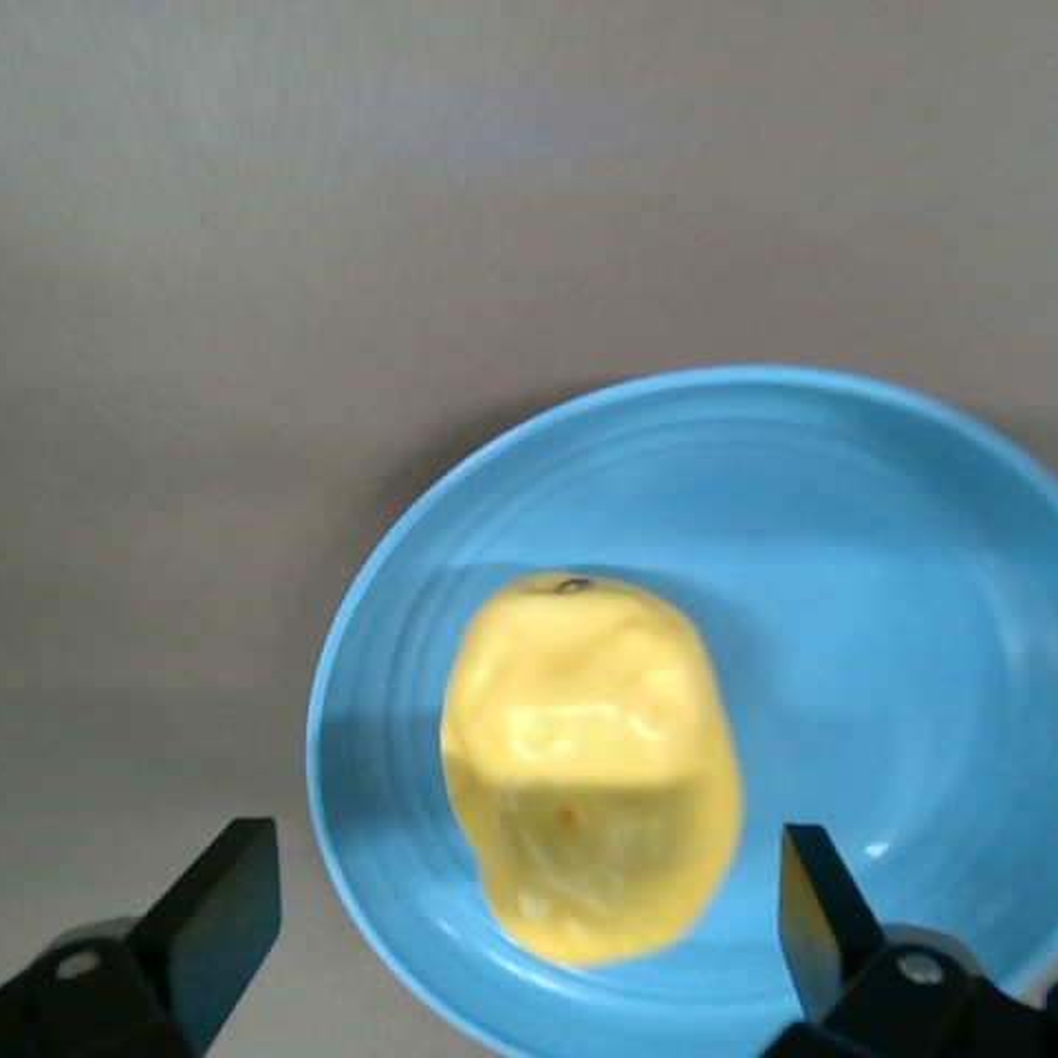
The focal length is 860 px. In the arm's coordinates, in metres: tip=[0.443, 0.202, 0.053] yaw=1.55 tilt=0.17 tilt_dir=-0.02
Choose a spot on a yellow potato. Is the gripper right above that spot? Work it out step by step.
Yellow potato: at (591, 770)
Spot straight below the gripper: (539, 823)
Error right in the picture ≈ 0.011 m
Error up in the picture ≈ 0.011 m
Picture right, in the arm's axes = (cos(yaw), sin(yaw)) = (cos(1.55), sin(1.55)) = (0.021, 1.000)
Picture up, in the arm's axes = (-sin(yaw), cos(yaw)) = (-1.000, 0.021)
Move = error right × picture right + error up × picture up = 0.011 × (0.021, 1.000) + 0.011 × (-1.000, 0.021) = (-0.011, 0.011) m
New position = tip + move = (0.443, 0.202) + (-0.011, 0.011) = (0.432, 0.213) m
Length of the move = √((-0.011)² + 0.011²) = 0.016 m
Lined up (within 0.02 m)? 0.016 < 0.02, so yes
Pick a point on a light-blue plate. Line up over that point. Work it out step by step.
Light-blue plate: at (913, 611)
Spot straight below the gripper: (539, 823)
Error right in the picture ≈ 0.091 m
Error up in the picture ≈ 0.025 m
Picture right, in the arm's axes = (cos(yaw), sin(yaw)) = (cos(1.55), sin(1.55)) = (0.021, 1.000)
Picture up, in the arm's axes = (-sin(yaw), cos(yaw)) = (-1.000, 0.021)
Move = error right × picture right + error up × picture up = 0.091 × (0.021, 1.000) + 0.025 × (-1.000, 0.021) = (-0.023, 0.092) m
New position = tip + move = (0.443, 0.202) + (-0.023, 0.092) = (0.420, 0.294) m
Length of the move = √((-0.023)² + 0.092²) = 0.095 m
Lined up to begin with (within 0.02 m)? 0.095 ≥ 0.02, so no
